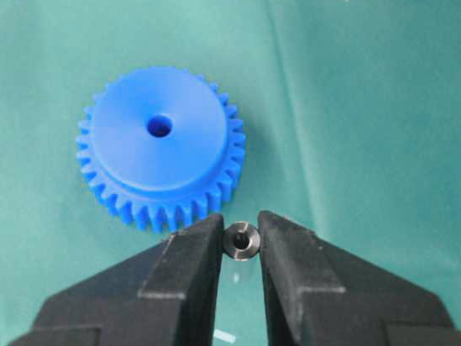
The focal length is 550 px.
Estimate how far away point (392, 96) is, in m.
0.34
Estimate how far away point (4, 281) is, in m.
0.29
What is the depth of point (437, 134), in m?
0.34
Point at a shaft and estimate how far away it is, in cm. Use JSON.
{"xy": [243, 241], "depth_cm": 16.0}
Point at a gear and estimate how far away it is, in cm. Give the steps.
Location: (160, 144)
Edges: (88, 184), (237, 110)
Size in pixels = sqrt((237 - 88)**2 + (184 - 110)**2) = 166 px
Actual size ~ 8.9 cm
Depth = focal length * actual size / size in pixels = 550 * 8.9 / 166 = 29.5 cm
